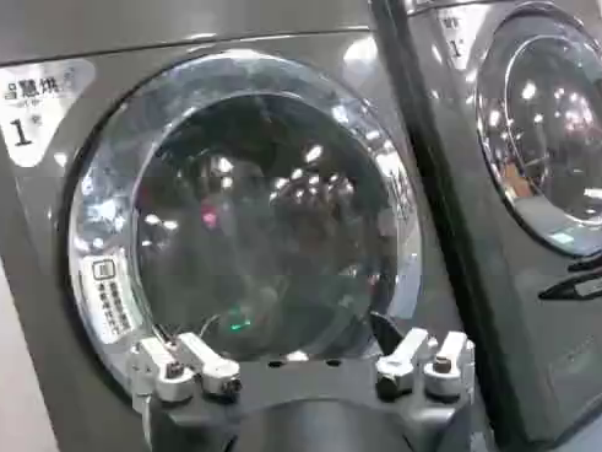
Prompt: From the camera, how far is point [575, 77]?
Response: 101.1 cm

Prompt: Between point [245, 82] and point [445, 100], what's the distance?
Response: 42.0 cm

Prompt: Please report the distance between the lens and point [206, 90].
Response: 55.5 cm

